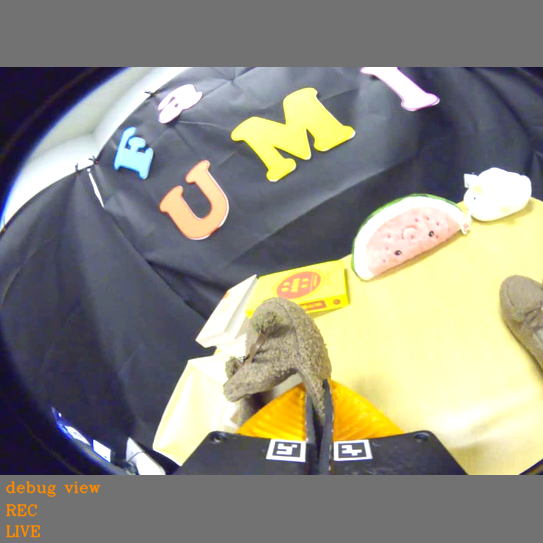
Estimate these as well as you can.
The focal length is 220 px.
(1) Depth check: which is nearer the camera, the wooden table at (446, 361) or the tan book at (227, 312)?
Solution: Between the tan book at (227, 312) and the wooden table at (446, 361), the nearer to the camera turns out to be the wooden table.
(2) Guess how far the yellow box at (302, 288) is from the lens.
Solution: In this image, the depth of the yellow box at (302, 288) is roughly 560 mm.
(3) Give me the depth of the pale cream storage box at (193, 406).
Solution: The z-distance from the camera to the pale cream storage box at (193, 406) is 341 mm.
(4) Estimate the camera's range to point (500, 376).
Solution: The scene depth at point (500, 376) is 127 mm.
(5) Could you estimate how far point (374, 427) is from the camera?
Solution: Point (374, 427) has a depth from the camera of 69 mm.
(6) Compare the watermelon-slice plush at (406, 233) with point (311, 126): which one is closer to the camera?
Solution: From the camera's viewpoint, the closer of the watermelon-slice plush at (406, 233) and point (311, 126) is the watermelon-slice plush at (406, 233).
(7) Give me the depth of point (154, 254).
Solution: Point (154, 254) is at a depth of 1074 mm.
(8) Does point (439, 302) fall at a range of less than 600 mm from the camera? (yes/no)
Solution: Yes.
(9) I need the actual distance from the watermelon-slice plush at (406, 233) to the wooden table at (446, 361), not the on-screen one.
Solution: The Euclidean distance from the watermelon-slice plush at (406, 233) to the wooden table at (446, 361) measures 330 mm.
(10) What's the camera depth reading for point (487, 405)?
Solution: Point (487, 405) is at a depth of 112 mm.
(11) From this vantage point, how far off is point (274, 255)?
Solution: The photo places point (274, 255) at a depth of 899 mm.
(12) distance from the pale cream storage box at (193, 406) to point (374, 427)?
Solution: A straight line from the pale cream storage box at (193, 406) to point (374, 427) would be 406 mm long.
